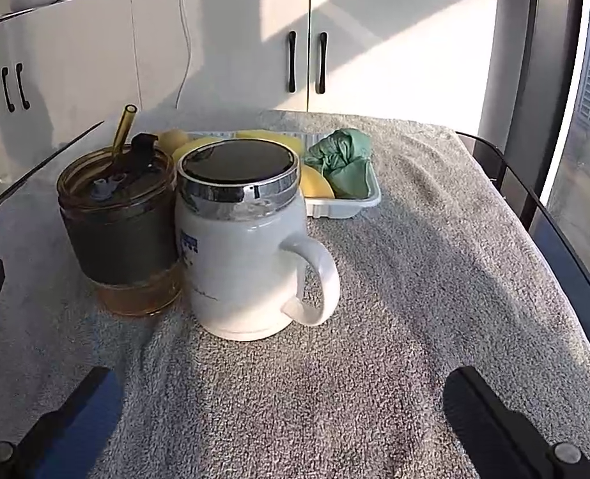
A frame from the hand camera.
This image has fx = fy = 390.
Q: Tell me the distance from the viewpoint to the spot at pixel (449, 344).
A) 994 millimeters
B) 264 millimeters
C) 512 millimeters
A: B)
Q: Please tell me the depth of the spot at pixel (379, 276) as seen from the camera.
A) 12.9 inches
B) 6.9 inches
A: A)
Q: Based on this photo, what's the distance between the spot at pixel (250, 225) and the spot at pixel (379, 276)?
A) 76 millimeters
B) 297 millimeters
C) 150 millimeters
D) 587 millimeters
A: C)
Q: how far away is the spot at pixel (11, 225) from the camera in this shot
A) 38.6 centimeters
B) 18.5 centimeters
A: A)
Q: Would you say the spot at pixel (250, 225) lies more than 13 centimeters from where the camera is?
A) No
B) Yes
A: B)
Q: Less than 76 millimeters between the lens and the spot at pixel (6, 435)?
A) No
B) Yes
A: A)
